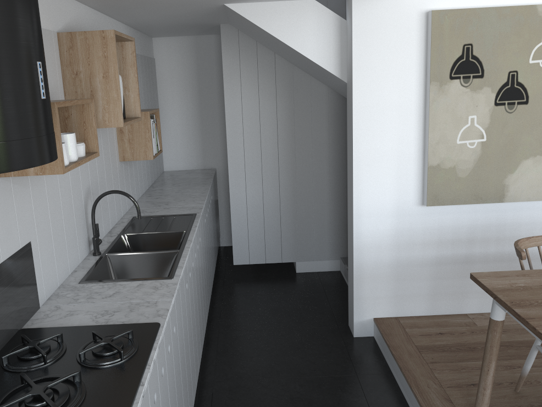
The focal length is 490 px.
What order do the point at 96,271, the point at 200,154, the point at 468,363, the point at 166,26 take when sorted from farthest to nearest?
the point at 200,154
the point at 166,26
the point at 468,363
the point at 96,271

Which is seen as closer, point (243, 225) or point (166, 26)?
point (166, 26)

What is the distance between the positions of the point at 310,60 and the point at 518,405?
2.28 meters

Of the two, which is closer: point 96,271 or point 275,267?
point 96,271

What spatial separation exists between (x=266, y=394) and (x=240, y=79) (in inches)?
101

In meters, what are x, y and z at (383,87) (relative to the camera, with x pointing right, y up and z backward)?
(0.71, 0.74, -3.08)

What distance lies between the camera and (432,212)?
3303 millimetres

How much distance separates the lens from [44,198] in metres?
2.12

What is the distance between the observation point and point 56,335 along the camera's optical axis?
5.66 feet

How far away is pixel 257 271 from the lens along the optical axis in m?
4.72

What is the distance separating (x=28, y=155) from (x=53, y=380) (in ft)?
2.62

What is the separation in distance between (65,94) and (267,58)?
2.16 meters

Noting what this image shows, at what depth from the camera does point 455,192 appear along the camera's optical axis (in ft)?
10.6

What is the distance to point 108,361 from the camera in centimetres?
161

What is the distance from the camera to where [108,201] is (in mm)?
3106

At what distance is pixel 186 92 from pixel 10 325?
11.9 ft

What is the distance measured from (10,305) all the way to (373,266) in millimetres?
2305

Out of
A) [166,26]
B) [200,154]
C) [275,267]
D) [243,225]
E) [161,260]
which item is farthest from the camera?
[200,154]

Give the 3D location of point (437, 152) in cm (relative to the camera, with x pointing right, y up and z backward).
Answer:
(106, 33, -314)

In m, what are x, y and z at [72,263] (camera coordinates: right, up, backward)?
(-1.01, -0.30, -2.44)

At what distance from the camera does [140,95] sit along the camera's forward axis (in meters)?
4.19

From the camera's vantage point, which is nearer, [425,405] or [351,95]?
[425,405]

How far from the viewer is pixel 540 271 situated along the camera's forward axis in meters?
2.27
